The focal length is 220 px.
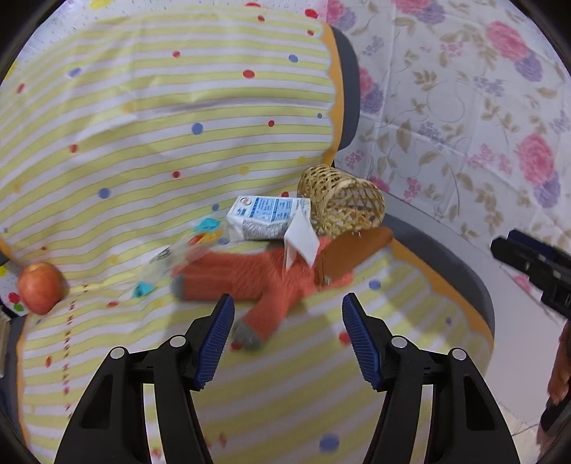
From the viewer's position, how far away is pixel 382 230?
0.900 ft

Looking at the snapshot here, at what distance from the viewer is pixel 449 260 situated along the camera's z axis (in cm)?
25.9

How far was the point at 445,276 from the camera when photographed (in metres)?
0.23

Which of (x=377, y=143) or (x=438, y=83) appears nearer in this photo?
(x=438, y=83)

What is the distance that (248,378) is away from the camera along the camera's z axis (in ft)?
0.47

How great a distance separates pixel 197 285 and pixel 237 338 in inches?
2.63

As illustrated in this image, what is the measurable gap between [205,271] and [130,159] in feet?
0.51

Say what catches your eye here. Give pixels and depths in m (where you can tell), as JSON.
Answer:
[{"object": "apple", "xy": [40, 287]}, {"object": "orange glove", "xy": [243, 275], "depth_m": 0.220}, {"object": "yellow-striped dotted cover", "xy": [161, 107], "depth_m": 0.179}]

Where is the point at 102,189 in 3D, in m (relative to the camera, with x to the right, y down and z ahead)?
(-0.213, -0.061, 0.181)

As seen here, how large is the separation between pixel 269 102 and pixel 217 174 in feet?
0.39

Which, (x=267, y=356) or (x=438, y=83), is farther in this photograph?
(x=438, y=83)

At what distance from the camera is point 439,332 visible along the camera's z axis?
0.583 feet

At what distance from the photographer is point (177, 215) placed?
10.53 inches

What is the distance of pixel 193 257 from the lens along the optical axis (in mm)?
228

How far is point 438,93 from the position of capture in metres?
0.32

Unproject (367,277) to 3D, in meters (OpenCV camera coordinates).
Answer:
(0.093, 0.040, 0.242)

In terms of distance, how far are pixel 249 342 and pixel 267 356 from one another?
19 mm

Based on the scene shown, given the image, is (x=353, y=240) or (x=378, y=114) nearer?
(x=353, y=240)
